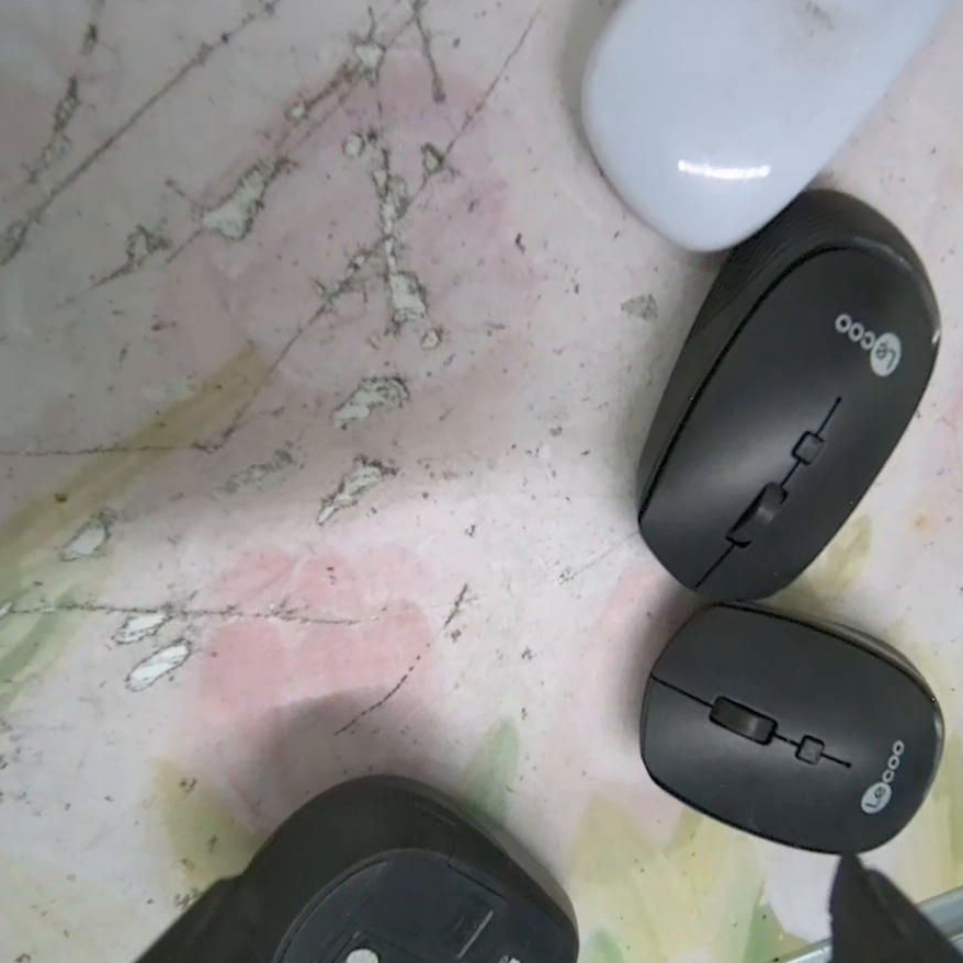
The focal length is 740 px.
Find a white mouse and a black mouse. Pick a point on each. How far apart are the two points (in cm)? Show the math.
White mouse: at (741, 68), depth ≈ 15.6 cm
Black mouse: at (807, 357), depth ≈ 16.9 cm
Offset across the image ≈ 5.8 cm
Depth offset = 16.9 - 15.6 = 1.3 cm
Total distance = sqrt(offset across the image^2 + depth offset^2) = sqrt(5.8^2 + 1.3^2) = 5.9 cm
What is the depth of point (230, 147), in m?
0.15
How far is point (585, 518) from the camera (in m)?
0.19
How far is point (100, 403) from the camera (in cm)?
15.3
